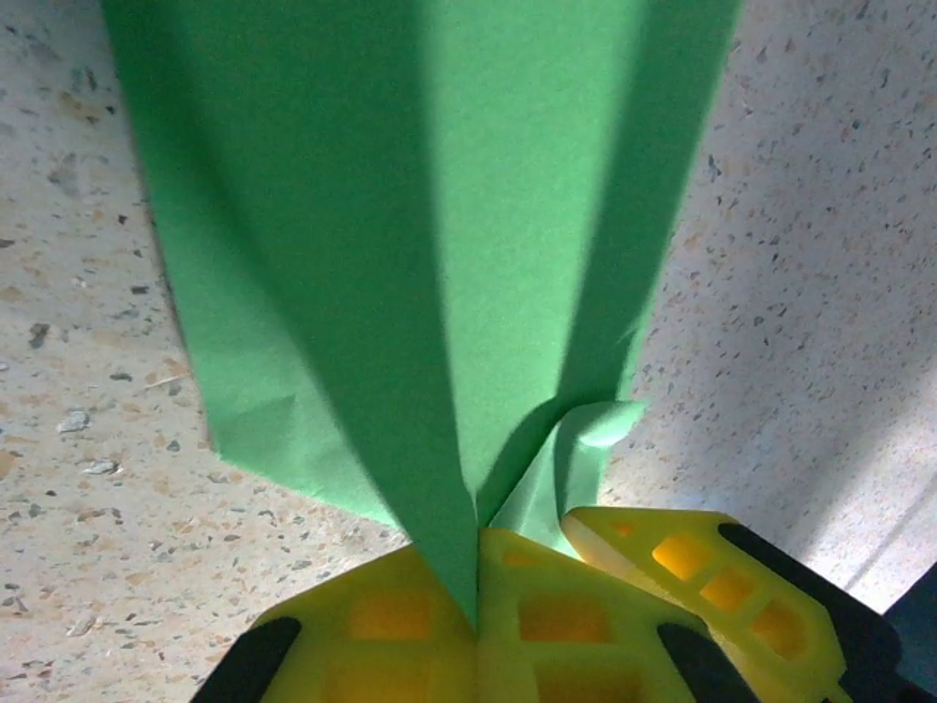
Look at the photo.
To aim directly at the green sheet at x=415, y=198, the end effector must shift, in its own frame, up.
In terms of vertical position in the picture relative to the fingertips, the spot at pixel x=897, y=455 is further up.
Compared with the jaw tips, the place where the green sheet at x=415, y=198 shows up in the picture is higher.
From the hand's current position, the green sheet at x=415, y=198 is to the left.
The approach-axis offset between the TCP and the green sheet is 2.9 centimetres.
